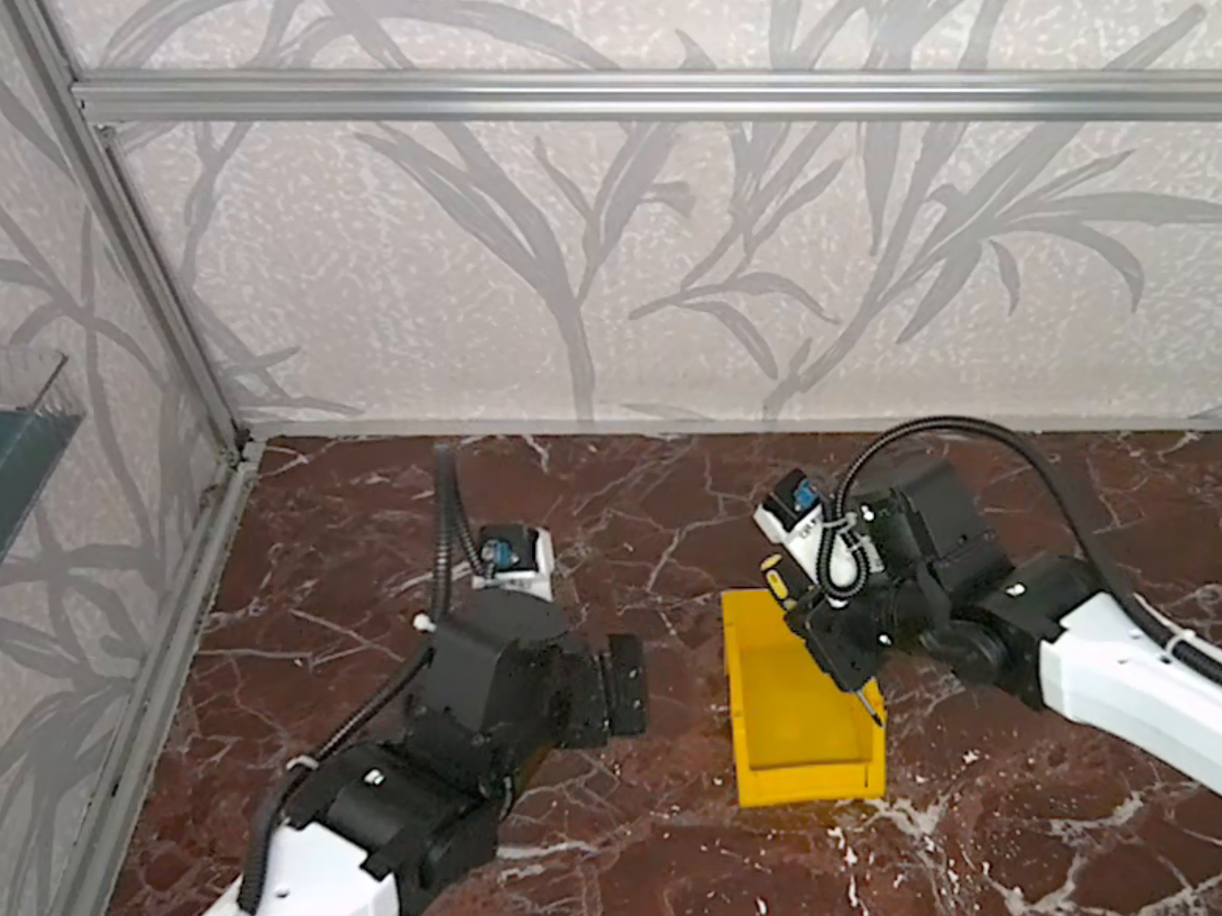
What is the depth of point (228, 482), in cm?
124.8
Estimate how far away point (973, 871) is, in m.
0.925
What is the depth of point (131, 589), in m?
1.097
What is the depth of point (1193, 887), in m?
0.914
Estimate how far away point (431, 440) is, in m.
1.236
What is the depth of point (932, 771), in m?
0.982
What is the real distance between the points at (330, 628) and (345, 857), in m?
0.581
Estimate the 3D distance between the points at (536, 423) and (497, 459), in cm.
7.3
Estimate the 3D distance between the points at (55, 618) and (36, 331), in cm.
24.1
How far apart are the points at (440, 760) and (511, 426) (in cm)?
70.1
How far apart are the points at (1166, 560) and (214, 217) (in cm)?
97.1
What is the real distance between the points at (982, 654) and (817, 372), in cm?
64.9
